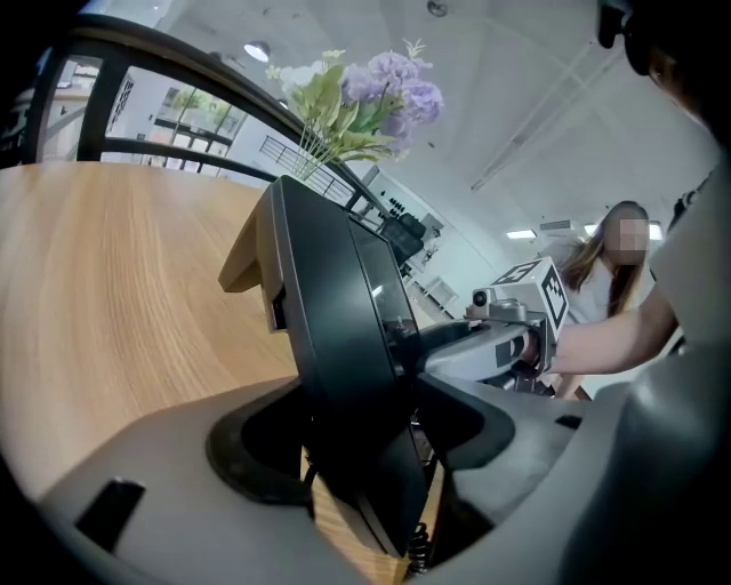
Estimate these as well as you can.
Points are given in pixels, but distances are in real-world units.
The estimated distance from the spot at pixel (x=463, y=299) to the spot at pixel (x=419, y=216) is 3.017 m.
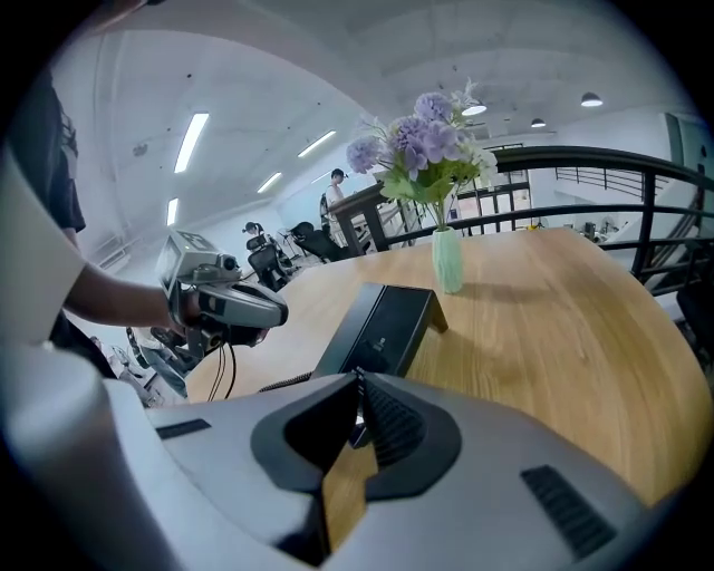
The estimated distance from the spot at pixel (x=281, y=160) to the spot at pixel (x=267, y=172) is 0.614 m.
